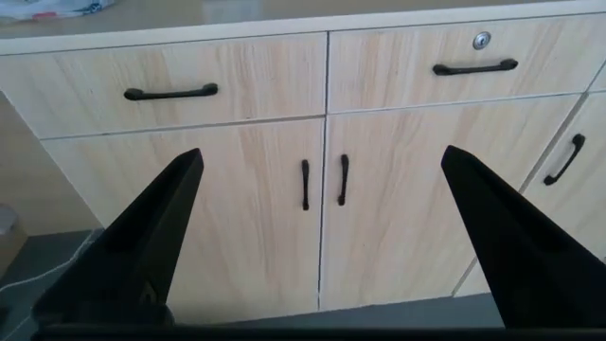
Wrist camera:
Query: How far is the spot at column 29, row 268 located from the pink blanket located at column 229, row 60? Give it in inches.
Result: Not found
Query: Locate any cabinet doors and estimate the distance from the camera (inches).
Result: column 323, row 188, 24.6 in
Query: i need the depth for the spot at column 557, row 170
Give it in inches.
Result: 27.4
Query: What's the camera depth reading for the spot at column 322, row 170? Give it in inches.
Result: 23.2
